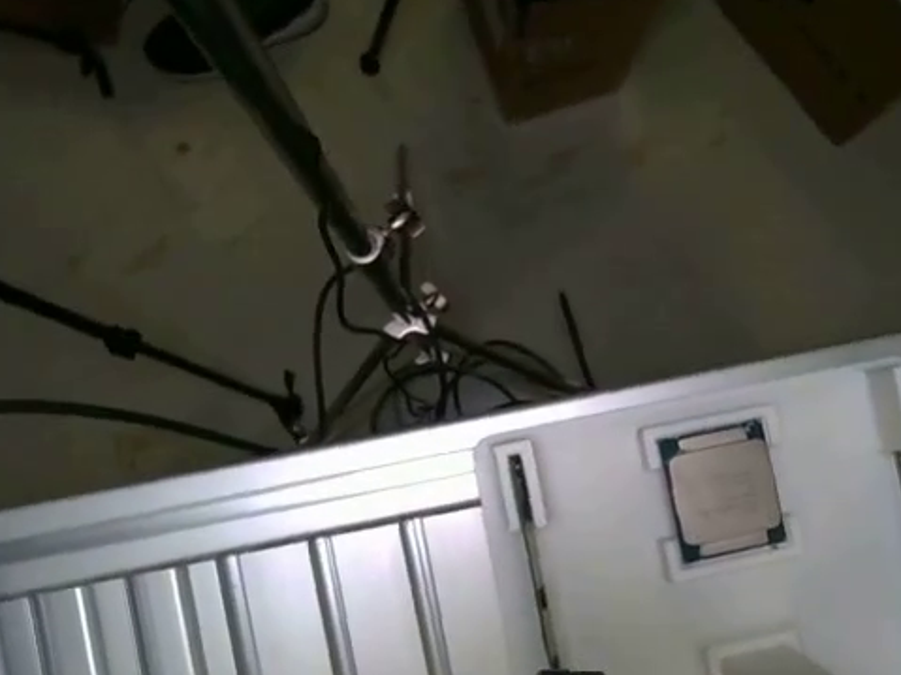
**Question:** what is distance of the processor chip to the camera
A rough figure will do. Spell it out.
**Answer:** Three hundred three millimetres.

**Question:** How far should the jaws open to grab the processor chip? A rough figure will do. Spell it out.
**Answer:** Forty-four millimetres.

